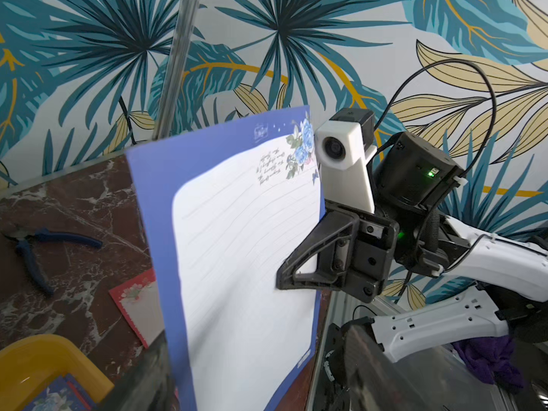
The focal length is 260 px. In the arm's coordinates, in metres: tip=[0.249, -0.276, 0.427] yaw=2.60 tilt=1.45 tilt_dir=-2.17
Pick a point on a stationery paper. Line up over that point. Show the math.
Stationery paper: pixel (229, 190)
Spot straight below the gripper: (200, 406)
Error right in the picture ≈ -0.025 m, ignoring height (the point only appears right of the landing spot because of the viewpoint)
Error up in the picture ≈ 0.051 m
Picture right, in the arm's axes = (cos(yaw), sin(yaw)) = (cos(2.60), sin(2.60)) = (-0.857, 0.516)
Picture up, in the arm's axes = (-sin(yaw), cos(yaw)) = (-0.516, -0.857)
Move = error right * picture right + error up * picture up = -0.025 * (-0.857, 0.516) + 0.051 * (-0.516, -0.857) = (-0.005, -0.057) m
New position = tip + move = (0.249, -0.276) + (-0.005, -0.057) = (0.244, -0.333) m
Length of the move = sqrt((-0.005)^2 + (-0.057)^2) = 0.057 m
Lined up before moving (within 0.02 m)? 0.057 >= 0.02, so no
